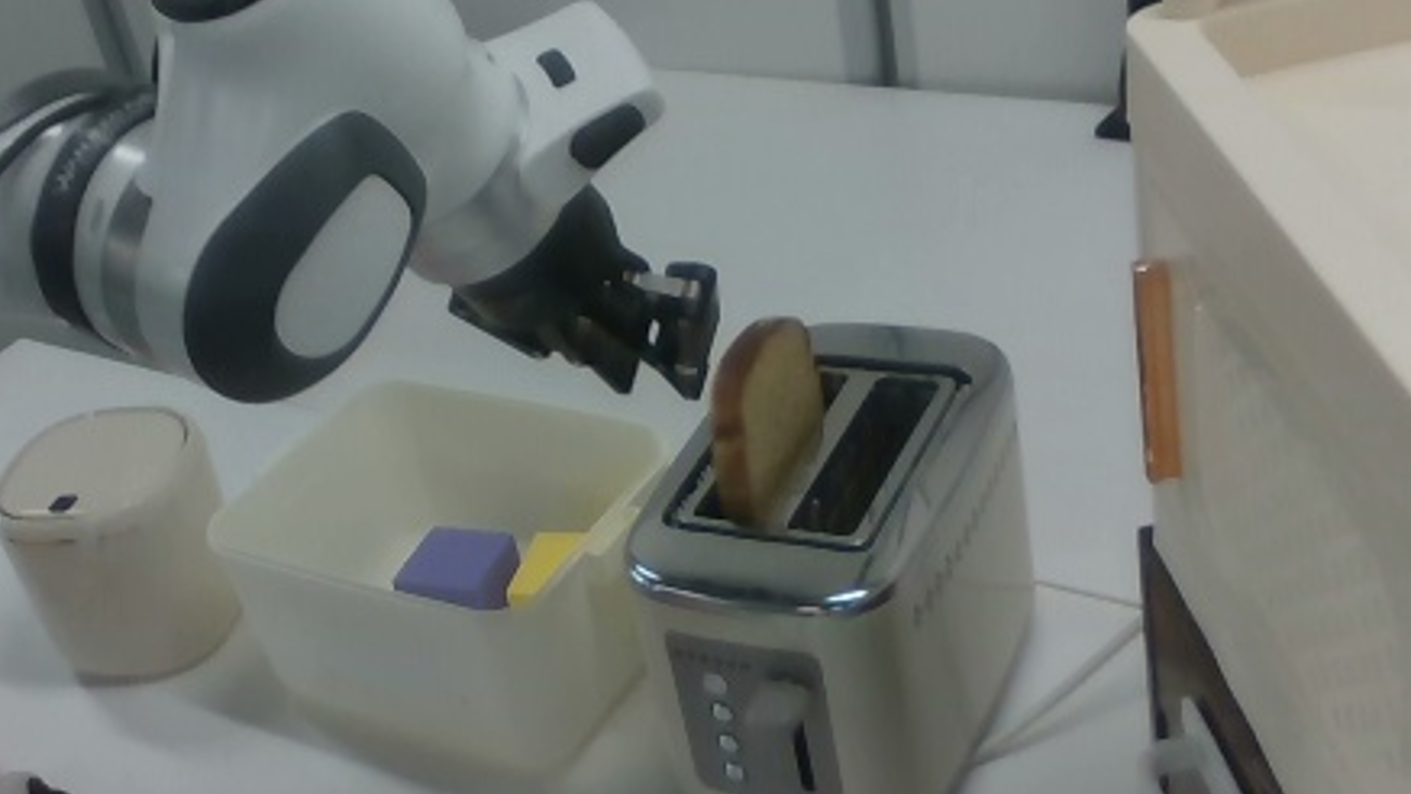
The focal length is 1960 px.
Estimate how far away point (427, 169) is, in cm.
74.0
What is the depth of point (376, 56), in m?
0.696
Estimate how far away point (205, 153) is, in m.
0.681
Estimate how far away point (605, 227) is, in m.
0.841
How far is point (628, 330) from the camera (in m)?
0.903
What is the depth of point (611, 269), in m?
0.846
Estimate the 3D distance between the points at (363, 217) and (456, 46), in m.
0.081
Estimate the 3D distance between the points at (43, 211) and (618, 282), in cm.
25.3
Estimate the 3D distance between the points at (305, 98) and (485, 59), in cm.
10.3
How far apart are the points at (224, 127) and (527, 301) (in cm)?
19.2
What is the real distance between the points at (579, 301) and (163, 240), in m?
0.216
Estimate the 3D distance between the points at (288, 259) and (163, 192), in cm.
5.3
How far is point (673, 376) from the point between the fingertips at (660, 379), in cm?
3.9
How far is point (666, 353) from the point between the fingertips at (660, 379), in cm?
5.9
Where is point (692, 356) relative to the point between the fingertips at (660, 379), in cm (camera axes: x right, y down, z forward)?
0.9, -0.8, -7.2
